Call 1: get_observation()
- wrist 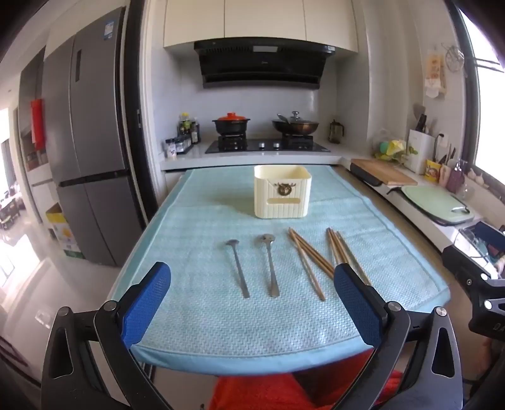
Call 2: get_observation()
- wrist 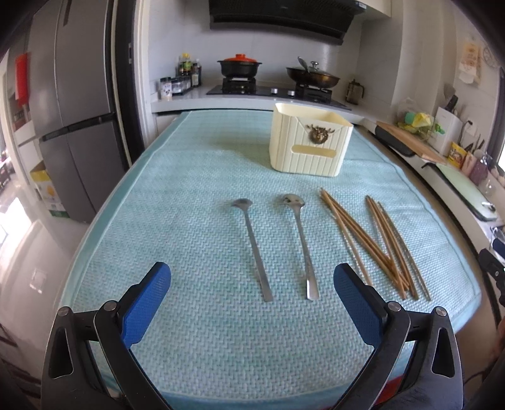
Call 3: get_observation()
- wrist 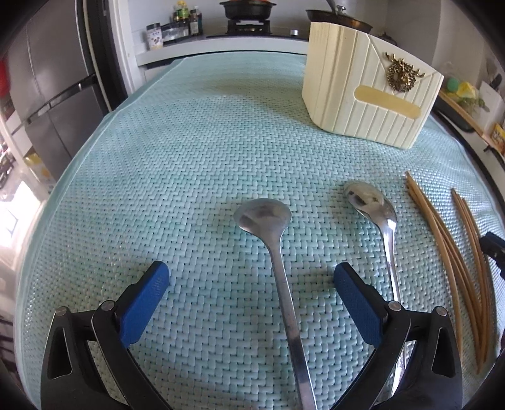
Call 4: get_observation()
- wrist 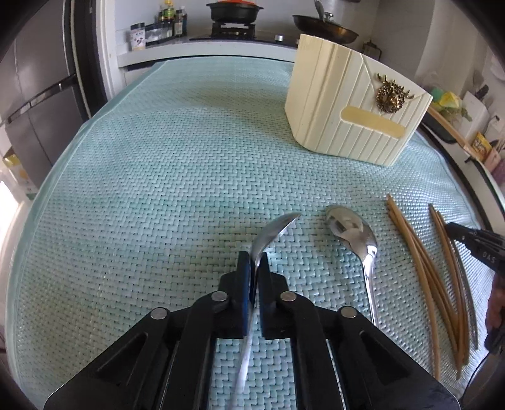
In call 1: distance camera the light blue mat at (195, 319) 11.4 inches
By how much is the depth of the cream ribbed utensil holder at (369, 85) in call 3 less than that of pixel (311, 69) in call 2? 25.4 inches
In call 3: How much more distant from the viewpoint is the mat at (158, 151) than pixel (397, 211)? 2.5 inches
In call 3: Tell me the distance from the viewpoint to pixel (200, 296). 4.5 inches
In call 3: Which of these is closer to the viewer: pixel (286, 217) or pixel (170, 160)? Pixel (286, 217)
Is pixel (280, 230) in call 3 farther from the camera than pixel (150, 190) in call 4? No
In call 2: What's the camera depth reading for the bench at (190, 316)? 7.8 inches
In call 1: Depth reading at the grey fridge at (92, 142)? 32.0 inches
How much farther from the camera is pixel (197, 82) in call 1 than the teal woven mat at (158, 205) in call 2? 34.4 inches
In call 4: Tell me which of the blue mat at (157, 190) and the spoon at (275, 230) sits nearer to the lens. The spoon
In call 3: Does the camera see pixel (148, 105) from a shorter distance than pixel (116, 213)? No
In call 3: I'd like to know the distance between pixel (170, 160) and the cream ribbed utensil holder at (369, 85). 9.0 inches
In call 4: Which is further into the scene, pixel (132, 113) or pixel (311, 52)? Pixel (132, 113)
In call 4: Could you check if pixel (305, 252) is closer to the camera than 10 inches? Yes
